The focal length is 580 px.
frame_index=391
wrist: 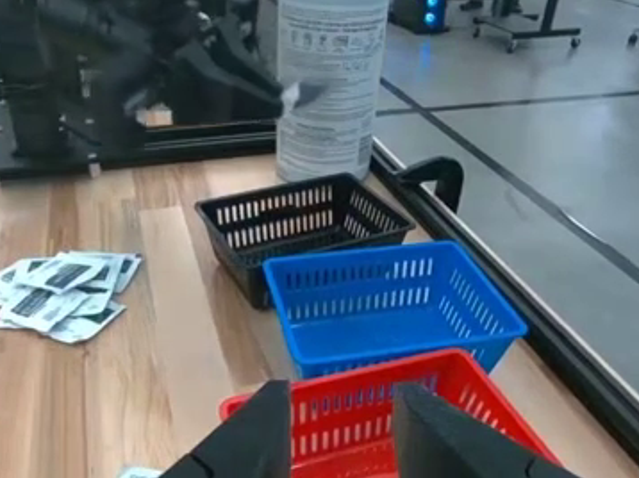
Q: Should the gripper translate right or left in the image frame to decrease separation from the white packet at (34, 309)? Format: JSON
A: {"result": "left"}
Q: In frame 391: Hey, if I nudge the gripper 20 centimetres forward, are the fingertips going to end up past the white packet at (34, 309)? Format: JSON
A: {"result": false}
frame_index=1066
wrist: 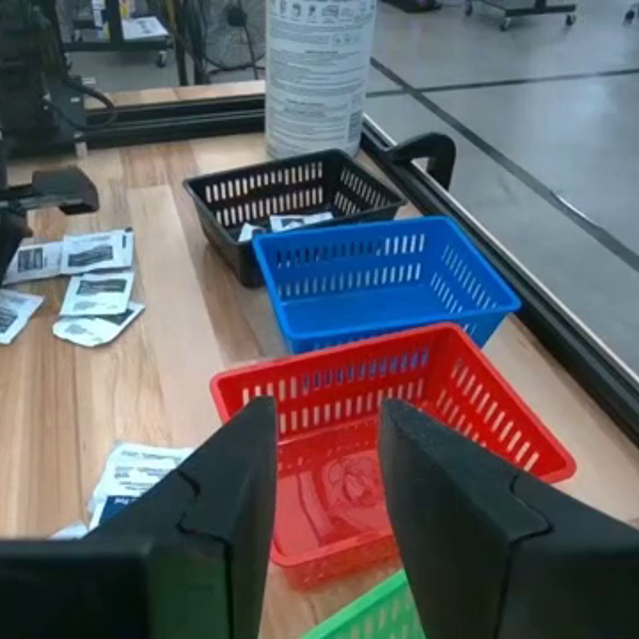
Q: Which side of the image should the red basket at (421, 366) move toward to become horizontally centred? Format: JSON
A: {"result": "left"}
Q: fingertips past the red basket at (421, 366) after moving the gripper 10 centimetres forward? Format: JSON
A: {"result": false}
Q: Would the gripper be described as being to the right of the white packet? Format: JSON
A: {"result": true}
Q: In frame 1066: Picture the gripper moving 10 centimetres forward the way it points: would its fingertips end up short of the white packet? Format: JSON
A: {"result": true}
